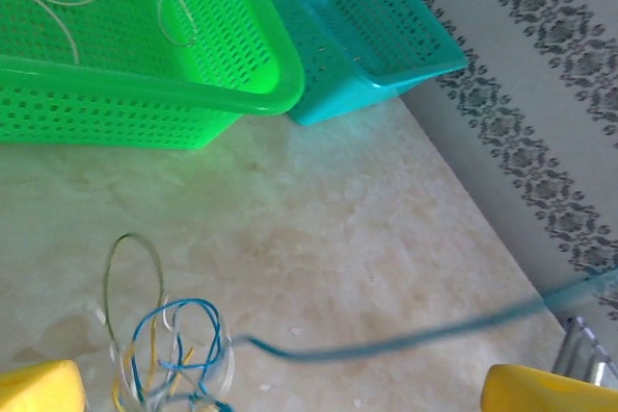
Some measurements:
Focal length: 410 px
How would you describe where the bright green perforated plastic basket seen at (138, 89) is, relative to the fingers, on all three gripper axes?
(A) right by 2.9 inches, up by 1.9 inches, forward by 5.8 inches
(B) left by 2.9 inches, down by 1.9 inches, forward by 5.8 inches
(C) right by 2.9 inches, down by 1.9 inches, forward by 5.8 inches
(D) left by 2.9 inches, up by 1.9 inches, forward by 5.8 inches
-> D
